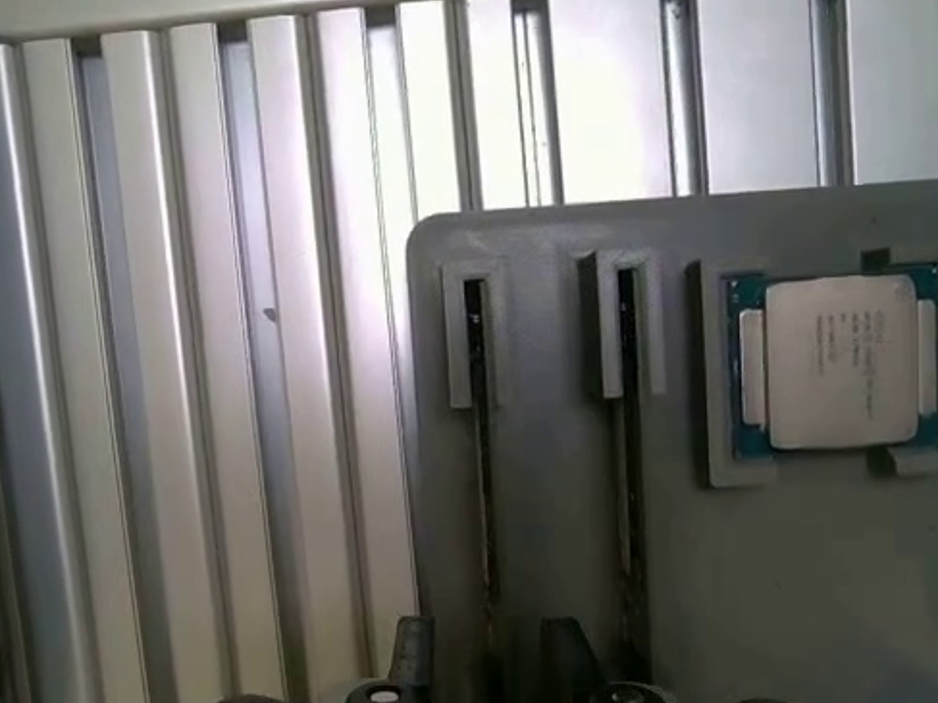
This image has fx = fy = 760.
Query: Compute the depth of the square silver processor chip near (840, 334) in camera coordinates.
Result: 18.6 centimeters.
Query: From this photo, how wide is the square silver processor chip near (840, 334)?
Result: 3.8 centimeters.
